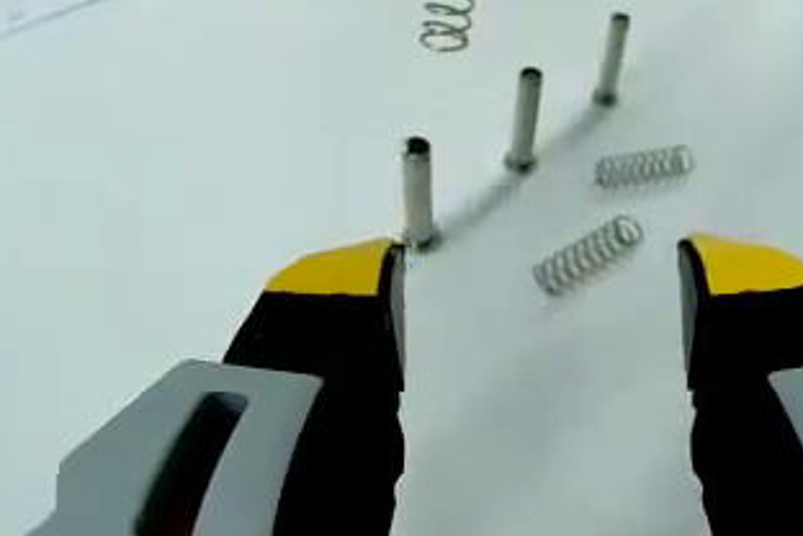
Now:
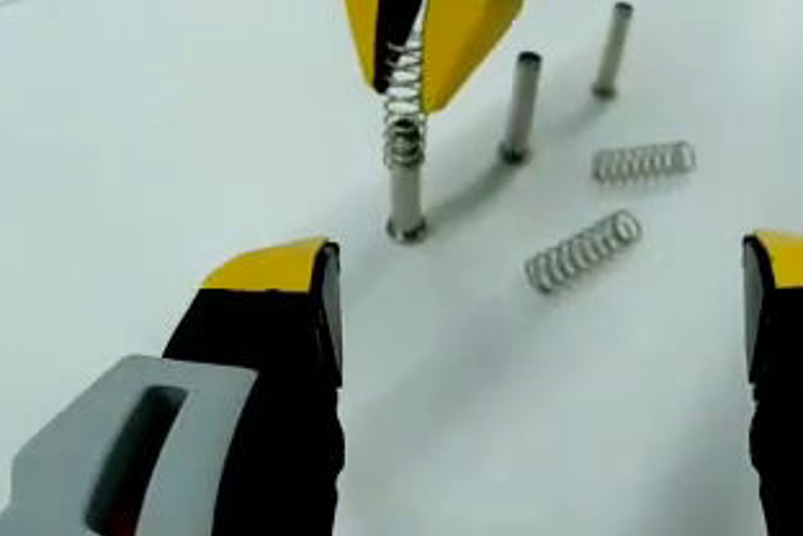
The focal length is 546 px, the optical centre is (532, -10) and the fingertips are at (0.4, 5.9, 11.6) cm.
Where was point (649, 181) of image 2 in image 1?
[650, 185]
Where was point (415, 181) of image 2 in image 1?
[427, 194]
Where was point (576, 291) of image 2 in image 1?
[581, 293]
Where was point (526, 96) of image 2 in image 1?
[530, 108]
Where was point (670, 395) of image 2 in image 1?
[670, 396]
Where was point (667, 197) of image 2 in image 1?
[667, 200]
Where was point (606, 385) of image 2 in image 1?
[611, 382]
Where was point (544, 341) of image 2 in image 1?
[551, 344]
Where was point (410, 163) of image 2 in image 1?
[422, 176]
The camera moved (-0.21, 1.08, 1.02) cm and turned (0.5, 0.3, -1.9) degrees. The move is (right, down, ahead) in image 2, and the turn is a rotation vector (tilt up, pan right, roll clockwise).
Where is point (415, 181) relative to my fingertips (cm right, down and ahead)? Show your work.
In image 1: (427, 194)
Lens distortion: too large to triangulate
Depth by eye ≈ 19.2 cm
Right of the camera ≈ -4.4 cm
Down from the camera ≈ 7.1 cm
From the fingertips = (right, down, depth) − fingertips = (-4.4, 7.1, 19.2) − (0.4, 5.9, 11.6) = (-4.8, 1.2, 7.6) cm
Between the fingers? no
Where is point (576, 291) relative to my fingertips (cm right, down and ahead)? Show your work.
In image 1: (581, 293)
Lens distortion: too large to triangulate
Depth by eye ≈ 19.5 cm
Right of the camera ≈ 1.8 cm
Down from the camera ≈ 12.0 cm
From the fingertips = (right, down, depth) − fingertips = (1.8, 12.0, 19.5) − (0.4, 5.9, 11.6) = (1.4, 6.1, 7.9) cm
Between the fingers? no
